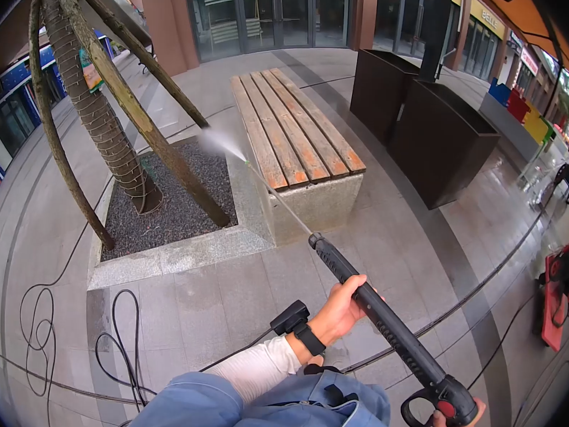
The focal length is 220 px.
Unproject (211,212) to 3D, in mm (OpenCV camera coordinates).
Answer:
(-488, -6, 1436)

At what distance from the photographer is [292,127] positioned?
1244mm

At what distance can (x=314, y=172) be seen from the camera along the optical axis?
102.4 cm

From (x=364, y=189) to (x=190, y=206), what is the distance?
1419mm

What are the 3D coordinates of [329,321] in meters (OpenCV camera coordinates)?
(0.074, 0.171, 0.320)

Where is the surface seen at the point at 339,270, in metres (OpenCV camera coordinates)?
(0.102, 0.105, 0.396)

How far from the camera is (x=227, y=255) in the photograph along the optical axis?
1.410m

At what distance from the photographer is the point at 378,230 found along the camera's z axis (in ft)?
4.996

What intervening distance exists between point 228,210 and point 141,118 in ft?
3.065

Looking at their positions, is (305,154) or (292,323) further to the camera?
(305,154)

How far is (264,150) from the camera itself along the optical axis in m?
1.132

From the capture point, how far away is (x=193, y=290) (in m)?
1.281

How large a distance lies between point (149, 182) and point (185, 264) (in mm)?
723

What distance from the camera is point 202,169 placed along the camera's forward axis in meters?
1.940

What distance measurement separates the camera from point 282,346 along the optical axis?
29.9 cm

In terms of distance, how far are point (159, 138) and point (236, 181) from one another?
0.814 m

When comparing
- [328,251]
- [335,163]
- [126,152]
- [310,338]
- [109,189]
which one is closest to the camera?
[310,338]

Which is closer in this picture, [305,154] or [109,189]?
[305,154]

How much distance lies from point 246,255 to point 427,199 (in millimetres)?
1602

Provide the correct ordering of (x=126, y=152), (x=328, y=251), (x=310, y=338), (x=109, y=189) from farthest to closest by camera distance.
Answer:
1. (x=109, y=189)
2. (x=126, y=152)
3. (x=328, y=251)
4. (x=310, y=338)

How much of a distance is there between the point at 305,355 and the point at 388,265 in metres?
1.262

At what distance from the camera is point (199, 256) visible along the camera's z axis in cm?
138.6

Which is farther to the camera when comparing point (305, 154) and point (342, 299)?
point (305, 154)
